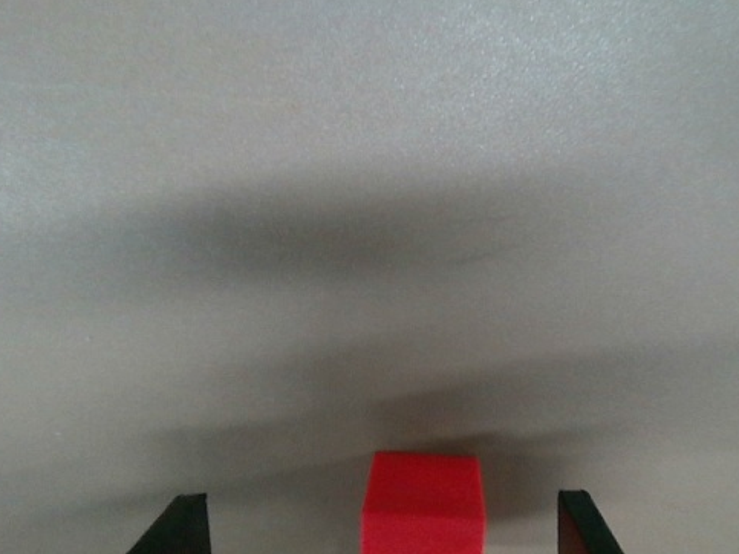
In gripper coordinates, the vertical delta from the gripper's pointing axis to the red cube located at 424,518 is 0.4 cm down.
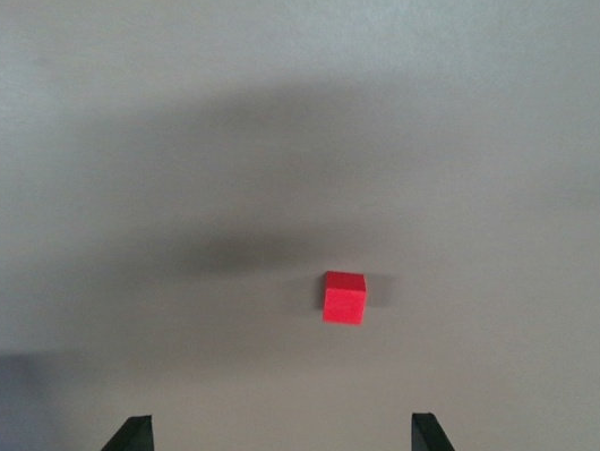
In gripper coordinates, the vertical delta from the gripper's pointing axis to the red cube located at 345,294 is 0.6 cm up.
